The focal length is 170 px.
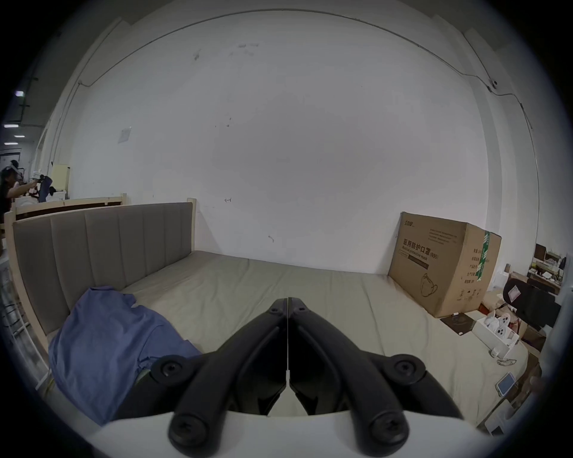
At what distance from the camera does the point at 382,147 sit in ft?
3.323

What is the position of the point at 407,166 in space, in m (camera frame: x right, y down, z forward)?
(0.914, -0.484, 1.020)

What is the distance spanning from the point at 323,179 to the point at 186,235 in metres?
1.003

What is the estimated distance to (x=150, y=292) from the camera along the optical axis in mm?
537

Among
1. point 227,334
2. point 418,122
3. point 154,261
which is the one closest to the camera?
point 227,334

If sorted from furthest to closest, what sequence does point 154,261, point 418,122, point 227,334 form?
point 418,122 > point 154,261 > point 227,334

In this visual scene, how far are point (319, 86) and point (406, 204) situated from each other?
1119 mm

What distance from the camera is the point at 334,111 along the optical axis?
39.11 inches

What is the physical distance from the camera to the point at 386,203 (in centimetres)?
108.0

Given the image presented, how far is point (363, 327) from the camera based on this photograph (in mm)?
547

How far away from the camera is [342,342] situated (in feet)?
0.198

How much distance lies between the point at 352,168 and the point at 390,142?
0.400 metres

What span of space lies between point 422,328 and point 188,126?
191.9cm

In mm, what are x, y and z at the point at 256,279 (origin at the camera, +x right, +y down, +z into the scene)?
(-162, 266, 873)

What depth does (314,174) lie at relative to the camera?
107.4 centimetres

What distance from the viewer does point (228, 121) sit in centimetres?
102.8

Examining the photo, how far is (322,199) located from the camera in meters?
1.098

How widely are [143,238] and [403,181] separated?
5.485 feet

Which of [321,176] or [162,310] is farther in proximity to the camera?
[321,176]

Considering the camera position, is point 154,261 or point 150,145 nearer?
point 154,261

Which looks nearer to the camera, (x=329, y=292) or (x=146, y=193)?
(x=329, y=292)

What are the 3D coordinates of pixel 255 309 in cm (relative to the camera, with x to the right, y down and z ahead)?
(-12.1, 31.3, 61.0)

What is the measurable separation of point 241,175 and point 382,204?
1011 mm
